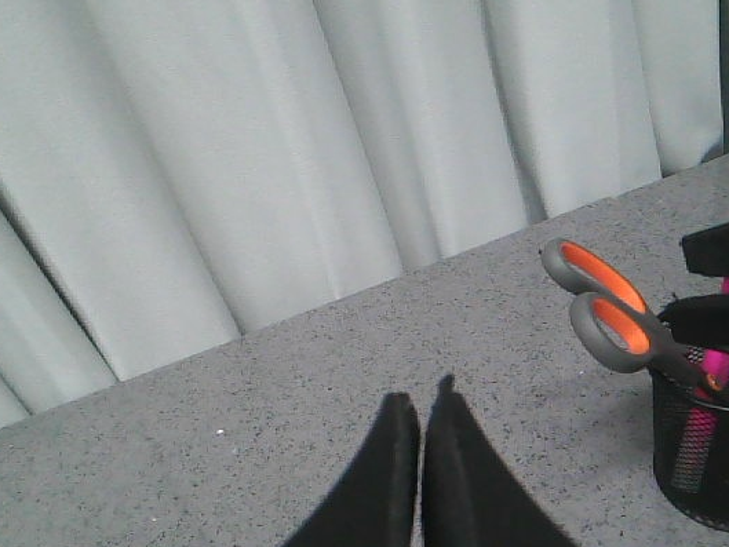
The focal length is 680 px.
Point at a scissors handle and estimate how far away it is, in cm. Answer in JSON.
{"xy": [579, 272], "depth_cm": 33.2}
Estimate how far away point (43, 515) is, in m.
0.47
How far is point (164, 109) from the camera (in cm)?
52.9
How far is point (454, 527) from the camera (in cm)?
7.5
